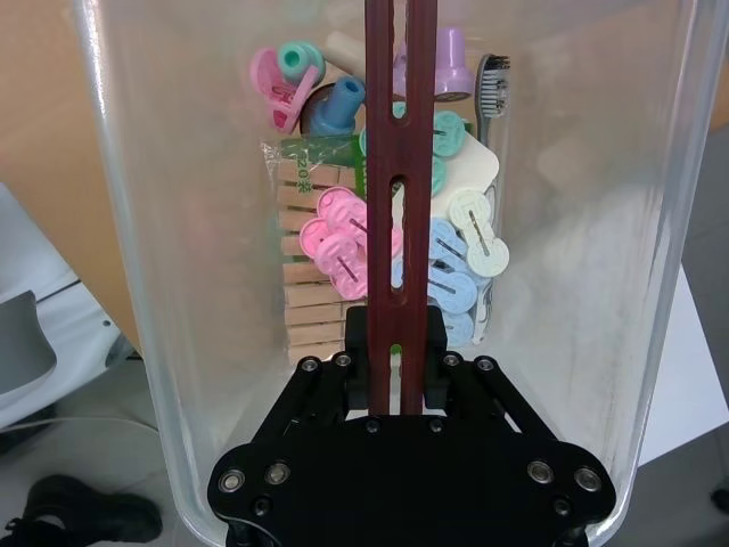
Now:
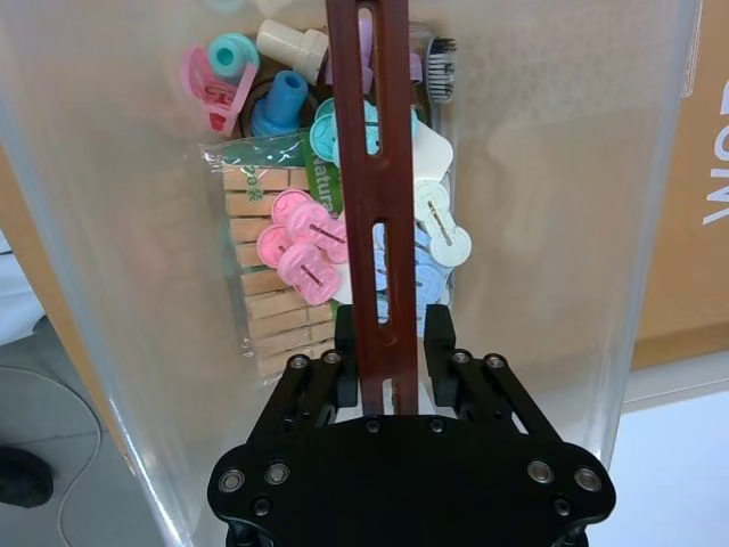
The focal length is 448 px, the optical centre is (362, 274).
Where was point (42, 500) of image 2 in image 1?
[155, 535]
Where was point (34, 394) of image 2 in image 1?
[125, 440]
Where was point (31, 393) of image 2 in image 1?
[122, 440]
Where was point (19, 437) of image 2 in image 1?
[123, 481]
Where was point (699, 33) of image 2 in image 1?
out of view
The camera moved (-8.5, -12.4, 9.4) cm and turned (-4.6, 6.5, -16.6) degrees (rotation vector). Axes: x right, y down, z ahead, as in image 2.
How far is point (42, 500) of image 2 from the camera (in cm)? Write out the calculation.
In image 1: (155, 535)
Lens distortion: small
Corrected for the turn = (155, 535) rotated by (4.6, -6.5, 16.6) degrees = (35, 427)
Disparity in y = 427 - 500 = -73 px
Pixels from centre = 427 - 274 = 153 px
Depth = (focal length * move down - pixels from centre * move ahead) / disparity = (448 * (-12.4) - 153 * 9.4) / (-73) = (-5555.2 - 1438.2) / (-73) = -6993.4 / (-73) = 95.8 cm
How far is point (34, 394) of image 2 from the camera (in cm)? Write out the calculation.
In image 1: (125, 440)
Lens distortion: small
Corrected for the turn = (125, 440) rotated by (4.6, -6.5, 16.6) degrees = (26, 326)
Disparity in y = 326 - 394 = -68 px
Pixels from centre = 326 - 274 = 52 px
Depth = (focal length * move down - pixels from centre * move ahead) / disparity = (448 * (-12.4) - 52 * 9.4) / (-68) = (-5555.2 - 488.8) / (-68) = -6044 / (-68) = 88.9 cm
